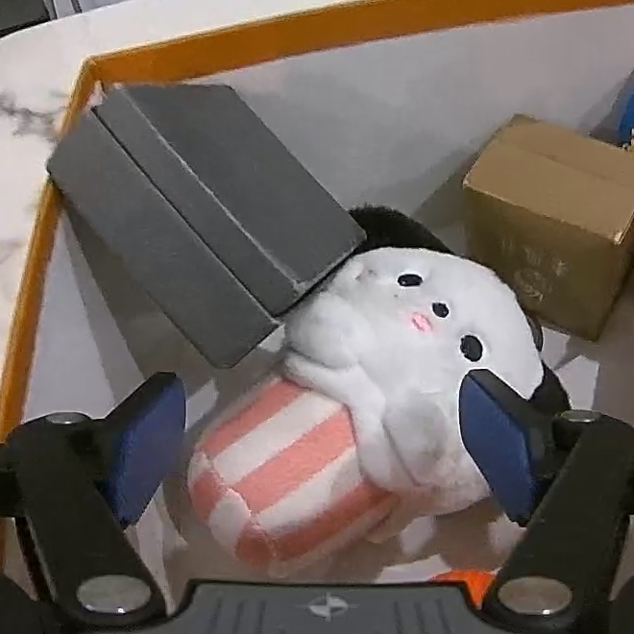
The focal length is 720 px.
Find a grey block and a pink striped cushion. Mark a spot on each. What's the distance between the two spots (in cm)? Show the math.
Grey block: pixel (232, 181), depth ~ 18.5 cm
Pink striped cushion: pixel (276, 479), depth ~ 17.3 cm
Gap in the image plane ~ 7.7 cm
Depth gap = 18.5 - 17.3 = 1.2 cm
Straight-line distance = sqrt(gap in the image plane**2 + depth gap**2) = sqrt(7.7**2 + 1.2**2) = 7.8 cm
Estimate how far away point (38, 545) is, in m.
0.067
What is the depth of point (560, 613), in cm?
5.6
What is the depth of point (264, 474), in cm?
17.3
